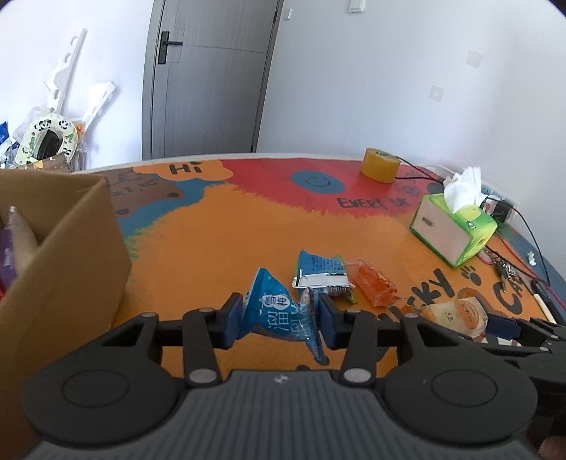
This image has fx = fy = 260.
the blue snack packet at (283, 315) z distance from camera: 13 cm.
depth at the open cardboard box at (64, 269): 9 cm.
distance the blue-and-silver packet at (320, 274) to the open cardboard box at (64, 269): 19 cm.
